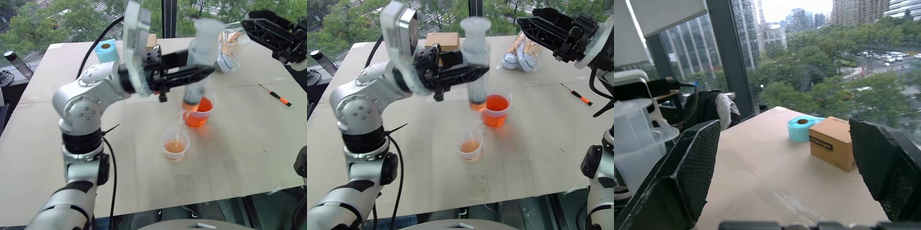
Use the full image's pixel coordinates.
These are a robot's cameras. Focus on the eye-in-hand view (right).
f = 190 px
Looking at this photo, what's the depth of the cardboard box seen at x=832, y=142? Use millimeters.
The depth is 466 millimeters.
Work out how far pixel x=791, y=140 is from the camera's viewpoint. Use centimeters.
It's roughly 64.3 centimeters from the lens.
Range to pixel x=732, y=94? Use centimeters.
Pixel x=732, y=94 sits about 115.6 centimeters away.
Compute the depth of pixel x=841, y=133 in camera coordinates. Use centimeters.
Its depth is about 46.6 centimeters.
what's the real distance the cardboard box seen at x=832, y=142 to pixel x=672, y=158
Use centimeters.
It comes to 45.1 centimeters.
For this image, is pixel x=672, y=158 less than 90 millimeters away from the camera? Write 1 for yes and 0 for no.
1
